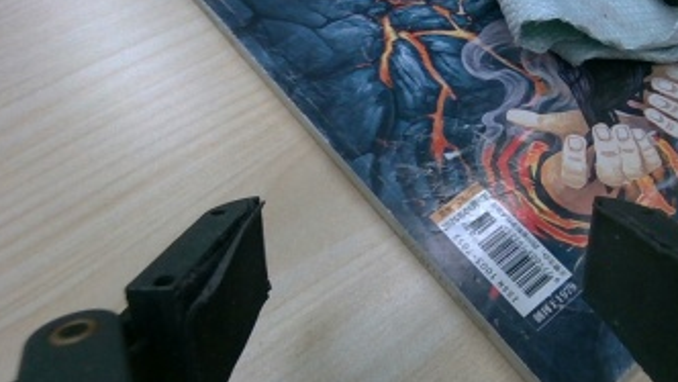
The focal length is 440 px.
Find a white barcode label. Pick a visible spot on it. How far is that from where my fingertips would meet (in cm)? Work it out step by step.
Where the fingertips would meet: at (428, 219), depth: about 11.4 cm
White barcode label: at (507, 258), depth: about 12.8 cm
Ahead = object depth - fingertip depth = 12.8 - 11.4 = 1.4 cm
Right of the fingertips: about 2.4 cm
Down from the fingertips: about 1.2 cm
Straight-line distance = sqrt(ahead^2 + right^2 + down^2) = sqrt(1.4^2 + 2.4^2 + 1.2^2) = 3.0 cm
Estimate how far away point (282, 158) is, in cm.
15.9
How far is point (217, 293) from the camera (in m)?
0.072
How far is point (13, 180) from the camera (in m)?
0.157
